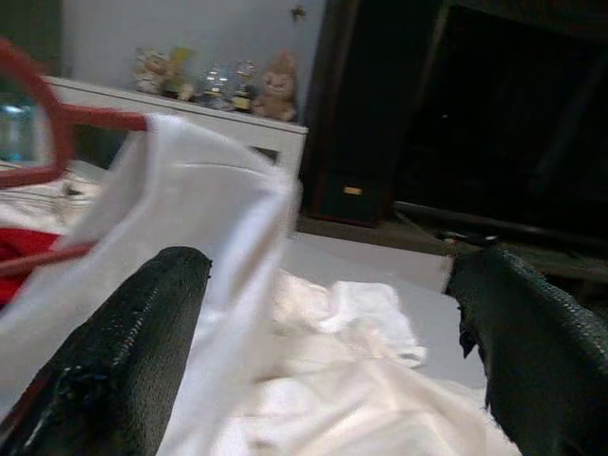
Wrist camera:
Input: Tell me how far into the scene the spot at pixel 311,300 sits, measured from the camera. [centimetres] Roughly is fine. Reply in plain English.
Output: The z-distance from the camera to the spot at pixel 311,300 is 43 cm.
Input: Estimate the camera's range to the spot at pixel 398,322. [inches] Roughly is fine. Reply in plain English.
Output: From where the picture was taken, the spot at pixel 398,322 is about 19 in away.
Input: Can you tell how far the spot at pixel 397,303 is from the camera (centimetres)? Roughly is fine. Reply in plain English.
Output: The spot at pixel 397,303 appears at a camera distance of 53 cm.
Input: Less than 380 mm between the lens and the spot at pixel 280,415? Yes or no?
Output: Yes.
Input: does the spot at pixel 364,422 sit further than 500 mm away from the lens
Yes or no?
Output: No.
